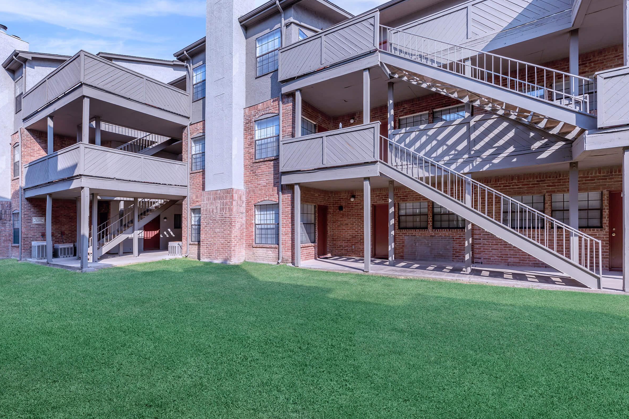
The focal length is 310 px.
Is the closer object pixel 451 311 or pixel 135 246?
pixel 451 311

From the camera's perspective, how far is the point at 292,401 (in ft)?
9.66

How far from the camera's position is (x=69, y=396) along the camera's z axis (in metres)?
3.06

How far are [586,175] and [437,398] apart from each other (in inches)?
392

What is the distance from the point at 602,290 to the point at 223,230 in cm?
1178

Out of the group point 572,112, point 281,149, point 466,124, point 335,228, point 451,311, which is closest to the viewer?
point 451,311

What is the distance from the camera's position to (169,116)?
45.4ft

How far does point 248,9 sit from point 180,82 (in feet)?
16.5

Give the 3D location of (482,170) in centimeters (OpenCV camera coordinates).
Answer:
(494, -115, 911)

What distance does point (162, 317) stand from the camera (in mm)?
5524

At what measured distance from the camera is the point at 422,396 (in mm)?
2977

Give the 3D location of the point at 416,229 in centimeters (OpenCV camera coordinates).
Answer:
(402, 78, 1224)

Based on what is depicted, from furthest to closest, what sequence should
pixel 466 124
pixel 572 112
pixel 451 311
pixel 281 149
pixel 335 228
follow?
1. pixel 335 228
2. pixel 281 149
3. pixel 466 124
4. pixel 572 112
5. pixel 451 311

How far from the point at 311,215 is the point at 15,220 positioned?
15.0m

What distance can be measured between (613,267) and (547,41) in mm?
6829

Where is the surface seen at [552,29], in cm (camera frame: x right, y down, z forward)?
(627, -475, 813)

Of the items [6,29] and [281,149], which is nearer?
[281,149]

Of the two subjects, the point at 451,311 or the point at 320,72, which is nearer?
the point at 451,311

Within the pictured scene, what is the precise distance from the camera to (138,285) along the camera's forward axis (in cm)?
822

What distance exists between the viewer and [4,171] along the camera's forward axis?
1600cm

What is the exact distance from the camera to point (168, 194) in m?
13.9

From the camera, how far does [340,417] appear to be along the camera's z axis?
269 cm

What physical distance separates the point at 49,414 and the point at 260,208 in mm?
10367
